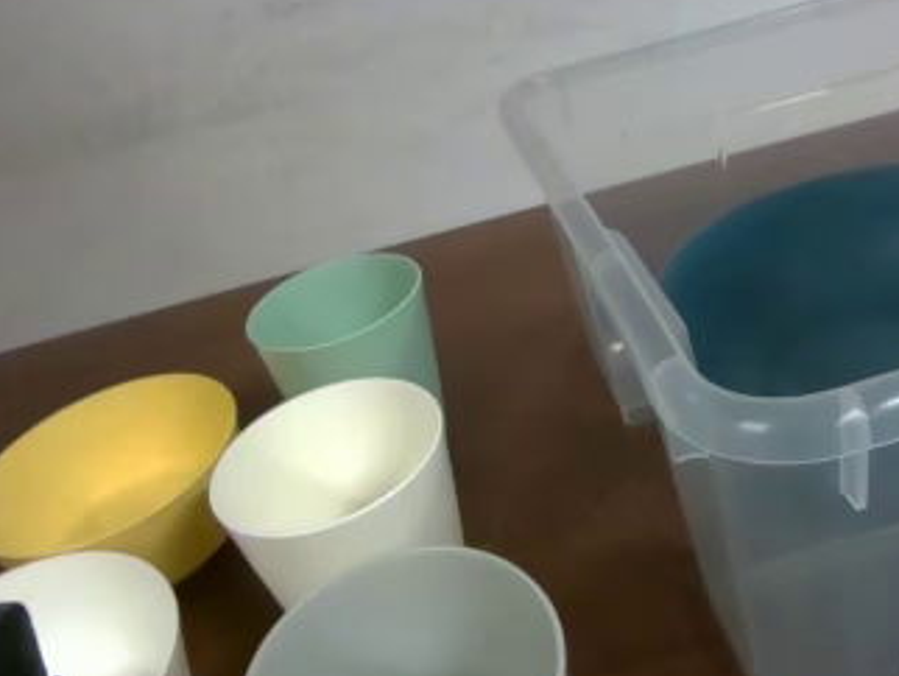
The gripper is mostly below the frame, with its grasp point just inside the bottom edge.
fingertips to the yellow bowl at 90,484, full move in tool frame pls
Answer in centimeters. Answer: Left 19.0 centimeters, down 18.3 centimeters and forward 28.2 centimeters
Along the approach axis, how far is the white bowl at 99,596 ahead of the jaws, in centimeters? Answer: About 18.0 centimeters
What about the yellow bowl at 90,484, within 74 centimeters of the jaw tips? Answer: Yes
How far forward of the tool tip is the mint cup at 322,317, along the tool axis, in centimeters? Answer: About 29.0 centimeters
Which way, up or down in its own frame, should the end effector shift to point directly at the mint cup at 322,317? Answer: Down
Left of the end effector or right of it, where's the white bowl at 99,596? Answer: Left
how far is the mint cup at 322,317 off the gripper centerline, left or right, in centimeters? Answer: Left 7.3 centimeters
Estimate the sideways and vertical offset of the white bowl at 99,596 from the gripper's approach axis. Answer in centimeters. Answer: Left 14.1 centimeters and down 15.8 centimeters
